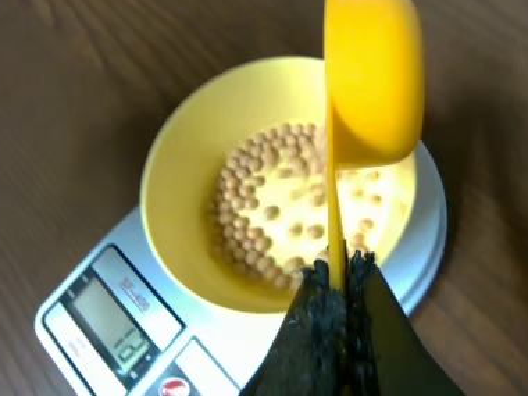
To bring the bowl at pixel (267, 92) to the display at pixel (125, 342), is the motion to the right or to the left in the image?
Left.
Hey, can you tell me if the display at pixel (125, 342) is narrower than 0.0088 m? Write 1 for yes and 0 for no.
0
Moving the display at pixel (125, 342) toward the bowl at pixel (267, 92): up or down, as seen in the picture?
Up.
